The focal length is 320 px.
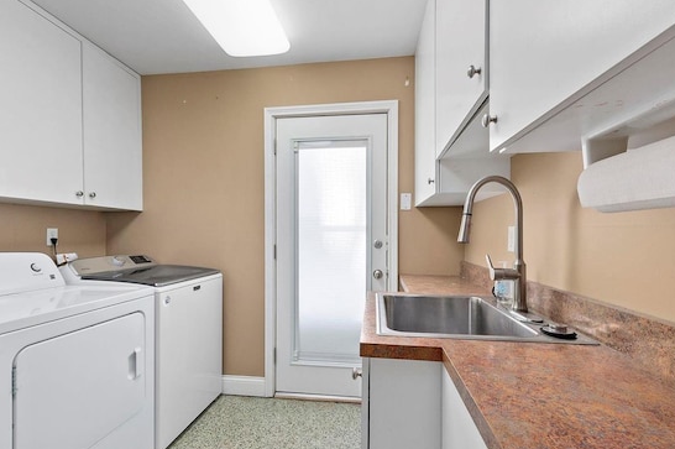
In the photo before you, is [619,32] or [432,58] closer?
[619,32]

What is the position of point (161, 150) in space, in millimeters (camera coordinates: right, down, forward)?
(-1374, -573, 2522)

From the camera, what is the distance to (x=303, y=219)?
2387mm

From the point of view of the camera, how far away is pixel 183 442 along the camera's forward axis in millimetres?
1799

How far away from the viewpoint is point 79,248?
2322mm

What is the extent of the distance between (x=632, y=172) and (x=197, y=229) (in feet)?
8.23

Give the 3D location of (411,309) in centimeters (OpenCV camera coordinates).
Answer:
(34, 40, 149)

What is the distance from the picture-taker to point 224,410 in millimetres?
2148

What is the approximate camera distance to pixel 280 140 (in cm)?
242

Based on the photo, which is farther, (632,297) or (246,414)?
(246,414)

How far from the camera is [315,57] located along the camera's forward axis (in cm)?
231

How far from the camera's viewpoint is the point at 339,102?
235cm

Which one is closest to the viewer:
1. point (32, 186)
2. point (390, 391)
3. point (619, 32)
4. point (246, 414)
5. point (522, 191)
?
point (619, 32)

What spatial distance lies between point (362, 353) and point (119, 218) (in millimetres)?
2505

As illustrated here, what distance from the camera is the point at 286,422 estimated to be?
2.00m

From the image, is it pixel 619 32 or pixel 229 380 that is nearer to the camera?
pixel 619 32

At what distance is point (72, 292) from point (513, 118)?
2.03 metres

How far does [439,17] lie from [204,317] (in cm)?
213

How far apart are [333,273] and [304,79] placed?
4.70 ft

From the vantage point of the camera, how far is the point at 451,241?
226 centimetres

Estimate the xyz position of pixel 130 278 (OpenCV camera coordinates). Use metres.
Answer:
(-1.20, 0.32, 1.84)

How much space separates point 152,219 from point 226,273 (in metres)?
0.74

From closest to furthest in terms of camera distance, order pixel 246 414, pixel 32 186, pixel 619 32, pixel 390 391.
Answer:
1. pixel 619 32
2. pixel 390 391
3. pixel 32 186
4. pixel 246 414
